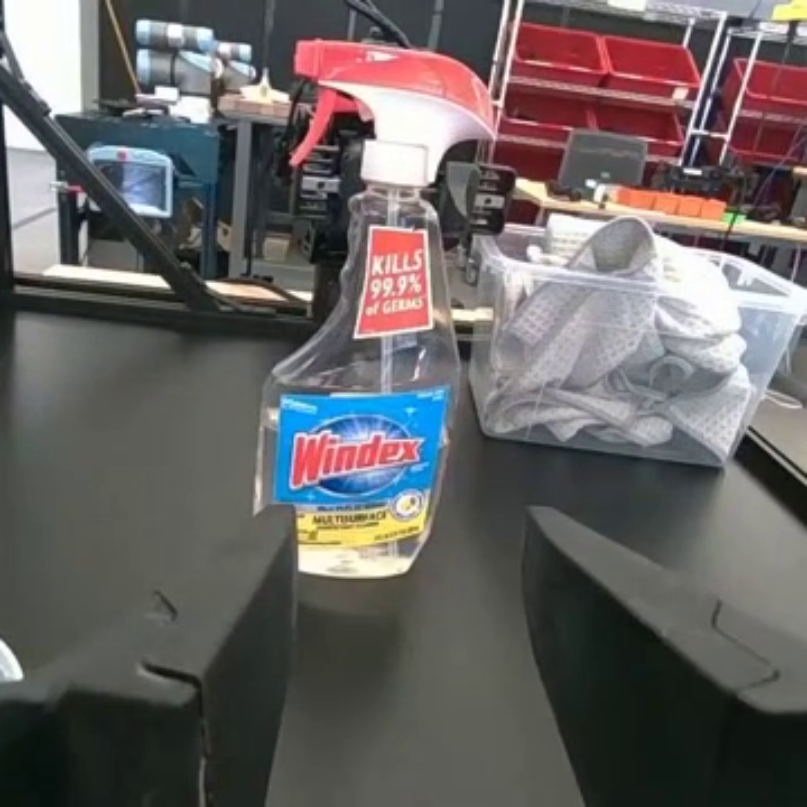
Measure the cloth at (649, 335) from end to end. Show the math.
Real size ≈ 18.7 cm
Edge pixels: (498, 318), (745, 347)
Size in the image = √((745 − 498)² + (347 − 318)²) = 249 px
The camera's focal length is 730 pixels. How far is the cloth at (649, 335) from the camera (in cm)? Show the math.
Distance from the camera = focal length × real size ÷ size in the image = 730 × 18.7 ÷ 249 = 54.8 cm
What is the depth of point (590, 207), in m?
3.14
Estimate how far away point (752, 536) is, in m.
0.51
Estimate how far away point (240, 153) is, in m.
2.89
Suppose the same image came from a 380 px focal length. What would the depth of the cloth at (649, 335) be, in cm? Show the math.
Distance from the camera = focal length × real size ÷ size in the image = 380 × 18.7 ÷ 249 = 28.5 cm
